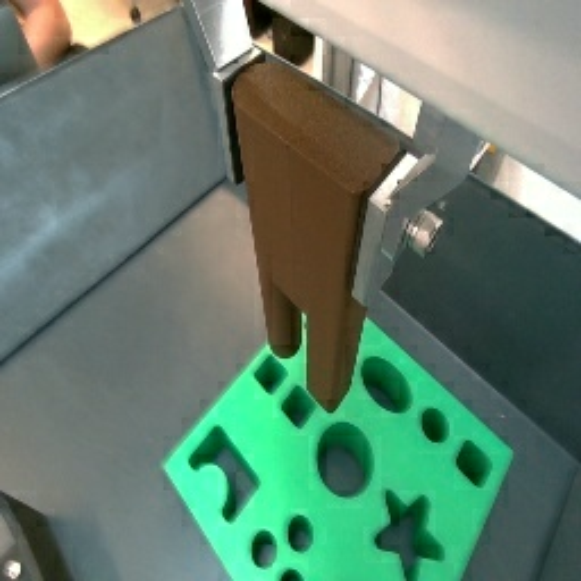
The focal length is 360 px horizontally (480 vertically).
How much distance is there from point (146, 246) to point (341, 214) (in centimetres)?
47.1

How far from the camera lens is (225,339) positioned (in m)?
0.447

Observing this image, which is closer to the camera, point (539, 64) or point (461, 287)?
point (539, 64)

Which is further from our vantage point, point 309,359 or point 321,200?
point 309,359

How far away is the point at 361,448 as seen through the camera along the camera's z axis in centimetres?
35.0

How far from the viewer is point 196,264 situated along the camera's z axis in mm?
506

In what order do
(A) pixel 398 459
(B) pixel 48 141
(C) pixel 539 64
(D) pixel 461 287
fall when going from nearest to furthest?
1. (C) pixel 539 64
2. (A) pixel 398 459
3. (D) pixel 461 287
4. (B) pixel 48 141

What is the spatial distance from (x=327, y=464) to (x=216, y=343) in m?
0.173

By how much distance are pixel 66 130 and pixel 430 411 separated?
0.496m

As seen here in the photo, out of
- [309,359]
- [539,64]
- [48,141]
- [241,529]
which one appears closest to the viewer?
[539,64]

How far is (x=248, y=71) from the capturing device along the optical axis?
0.426ft

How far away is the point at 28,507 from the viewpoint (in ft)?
1.088

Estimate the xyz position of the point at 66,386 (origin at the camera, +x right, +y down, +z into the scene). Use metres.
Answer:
(-0.260, 0.087, 0.420)

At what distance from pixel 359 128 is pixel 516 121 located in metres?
0.055

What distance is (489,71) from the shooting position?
63mm

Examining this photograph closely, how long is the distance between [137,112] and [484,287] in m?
0.477

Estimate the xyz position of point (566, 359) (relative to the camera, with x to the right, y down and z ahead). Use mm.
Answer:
(275, 51, 341)

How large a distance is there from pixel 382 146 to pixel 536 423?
0.397 metres

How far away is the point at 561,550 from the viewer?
0.320 m

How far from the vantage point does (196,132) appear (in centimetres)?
55.9

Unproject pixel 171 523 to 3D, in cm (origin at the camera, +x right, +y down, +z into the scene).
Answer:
(-11.2, 17.4, 34.9)

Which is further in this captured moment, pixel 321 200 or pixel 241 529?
pixel 241 529

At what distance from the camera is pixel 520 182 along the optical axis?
56.2 centimetres
